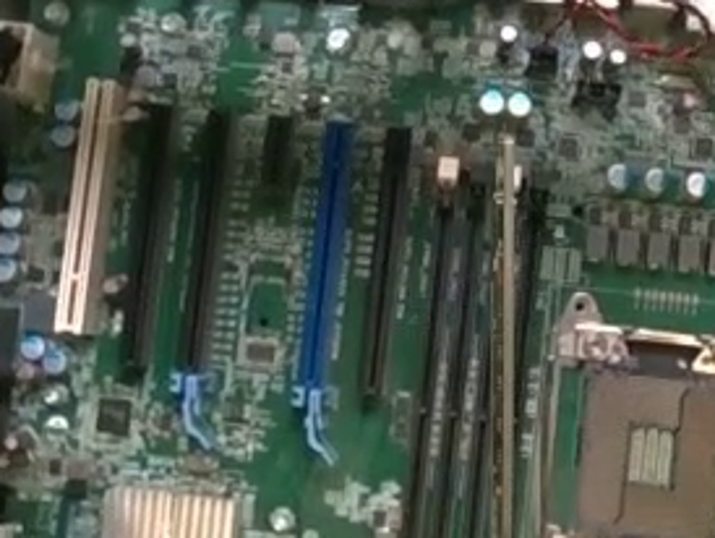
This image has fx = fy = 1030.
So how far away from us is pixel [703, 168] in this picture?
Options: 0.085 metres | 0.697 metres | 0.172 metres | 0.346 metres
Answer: 0.346 metres
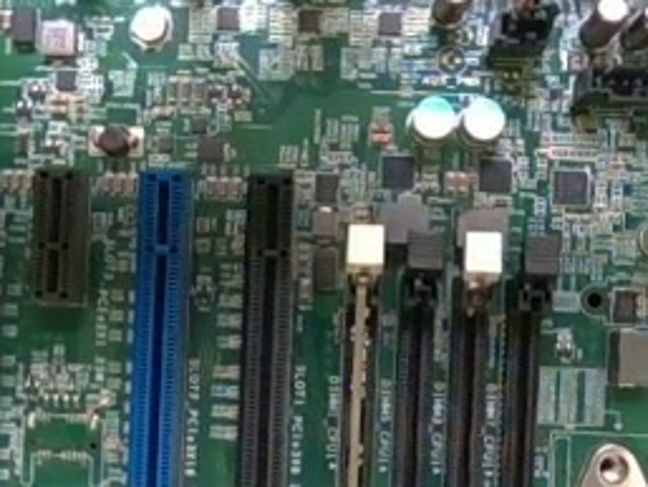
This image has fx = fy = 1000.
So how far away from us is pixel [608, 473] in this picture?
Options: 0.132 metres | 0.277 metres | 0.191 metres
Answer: 0.191 metres
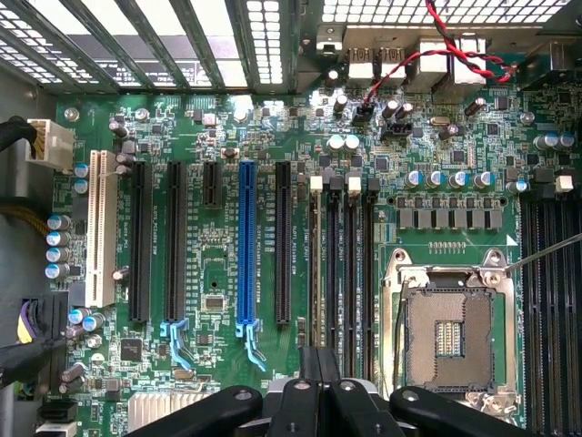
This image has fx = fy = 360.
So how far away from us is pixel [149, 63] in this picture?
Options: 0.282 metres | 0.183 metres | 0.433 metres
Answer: 0.183 metres
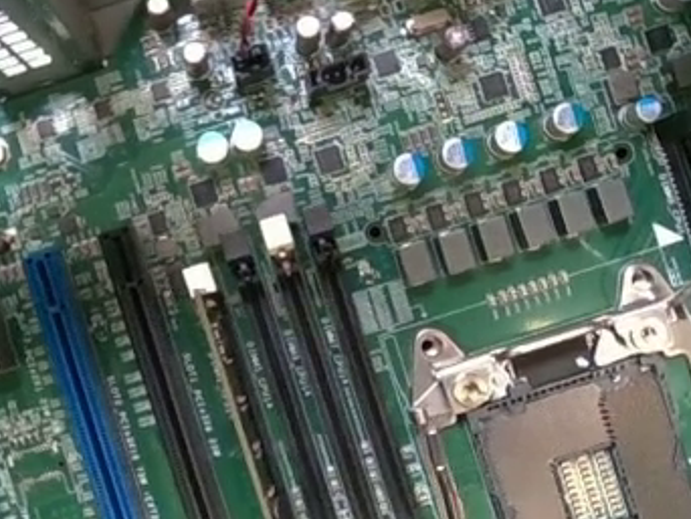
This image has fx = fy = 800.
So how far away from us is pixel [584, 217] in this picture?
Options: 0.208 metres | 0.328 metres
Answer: 0.208 metres
